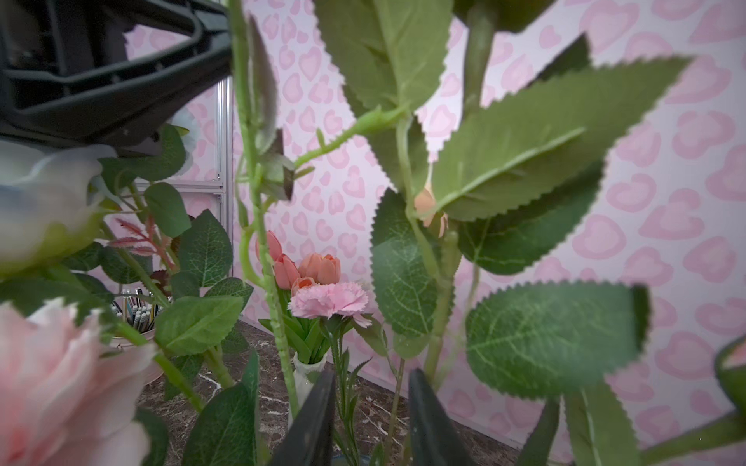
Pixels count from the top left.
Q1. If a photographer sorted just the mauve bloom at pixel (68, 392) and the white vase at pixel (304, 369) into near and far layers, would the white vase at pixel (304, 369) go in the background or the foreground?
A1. the background

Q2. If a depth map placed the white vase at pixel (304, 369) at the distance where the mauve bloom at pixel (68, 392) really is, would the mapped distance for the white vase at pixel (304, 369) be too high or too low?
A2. too low

